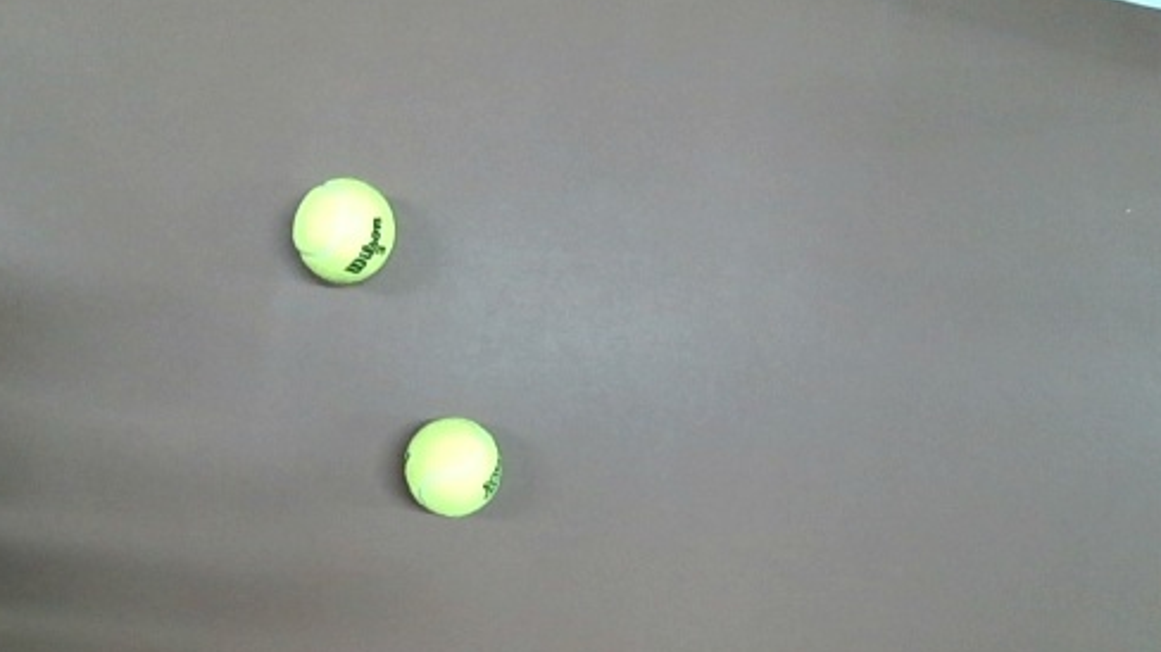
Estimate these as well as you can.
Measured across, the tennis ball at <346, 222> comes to 2.7 inches.
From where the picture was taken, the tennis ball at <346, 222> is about 23.4 inches away.
